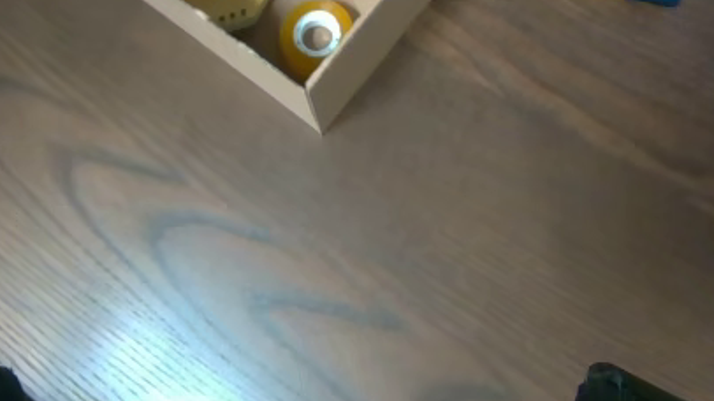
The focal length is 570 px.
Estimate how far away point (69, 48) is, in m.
0.469
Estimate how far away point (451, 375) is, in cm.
39.2
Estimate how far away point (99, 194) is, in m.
0.447
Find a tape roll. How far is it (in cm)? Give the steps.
Pixel: (319, 21)
Edge pixels: (285, 59), (341, 3)
Size in the image = √((341 - 285)² + (59 - 3)²) = 79 px
True size ≈ 5.8 cm
Distance from the camera = focal length · true size / size in the image = 570 · 5.8 / 79 = 41.8 cm
